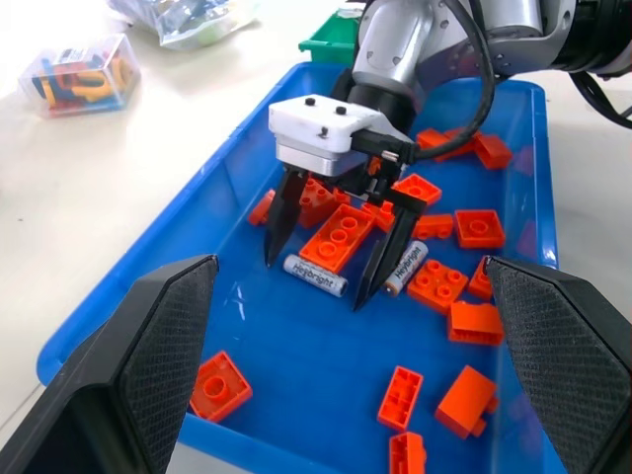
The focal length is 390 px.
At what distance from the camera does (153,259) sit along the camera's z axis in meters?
0.234

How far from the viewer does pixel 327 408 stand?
0.213 metres

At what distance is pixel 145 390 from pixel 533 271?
0.081 metres

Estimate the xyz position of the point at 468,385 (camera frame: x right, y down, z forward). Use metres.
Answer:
(0.080, 0.076, 0.201)

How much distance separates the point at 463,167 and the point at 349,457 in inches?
9.92

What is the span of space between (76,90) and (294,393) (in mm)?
458

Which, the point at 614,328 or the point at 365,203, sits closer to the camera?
the point at 614,328

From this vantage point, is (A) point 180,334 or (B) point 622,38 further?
(B) point 622,38

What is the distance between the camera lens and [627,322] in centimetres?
6.5

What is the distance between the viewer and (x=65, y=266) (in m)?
0.307

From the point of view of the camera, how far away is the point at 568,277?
0.078 m

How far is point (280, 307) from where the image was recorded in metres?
0.260

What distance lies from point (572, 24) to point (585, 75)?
64mm

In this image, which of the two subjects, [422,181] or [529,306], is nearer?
[529,306]

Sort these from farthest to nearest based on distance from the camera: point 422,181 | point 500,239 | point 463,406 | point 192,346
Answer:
point 422,181 > point 500,239 > point 463,406 > point 192,346

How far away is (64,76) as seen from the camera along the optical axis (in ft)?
1.495

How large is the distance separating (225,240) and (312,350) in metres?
0.113

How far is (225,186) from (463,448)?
22.5 centimetres

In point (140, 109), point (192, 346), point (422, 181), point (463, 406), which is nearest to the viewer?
point (192, 346)

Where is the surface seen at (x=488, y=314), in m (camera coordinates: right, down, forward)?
(0.103, 0.044, 0.229)

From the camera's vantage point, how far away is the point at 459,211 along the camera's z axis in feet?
0.939

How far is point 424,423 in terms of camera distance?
0.666 feet

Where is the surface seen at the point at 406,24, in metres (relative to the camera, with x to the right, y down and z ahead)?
(0.054, -0.127, 0.224)
